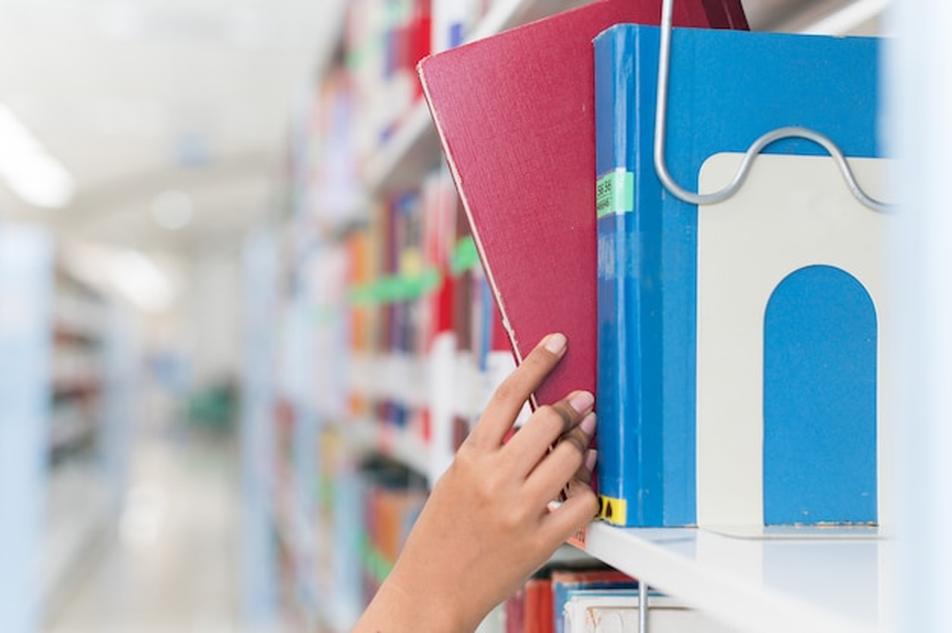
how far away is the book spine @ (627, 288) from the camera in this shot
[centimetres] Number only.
90.0

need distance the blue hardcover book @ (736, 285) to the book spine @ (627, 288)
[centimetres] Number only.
6.0

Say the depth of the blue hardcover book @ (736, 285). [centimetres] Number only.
90.6

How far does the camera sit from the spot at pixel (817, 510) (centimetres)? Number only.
89.7

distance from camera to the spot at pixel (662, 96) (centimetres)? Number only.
89.1

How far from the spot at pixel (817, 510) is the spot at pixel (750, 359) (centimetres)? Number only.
8.9

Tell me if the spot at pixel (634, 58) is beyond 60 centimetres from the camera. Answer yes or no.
Yes.

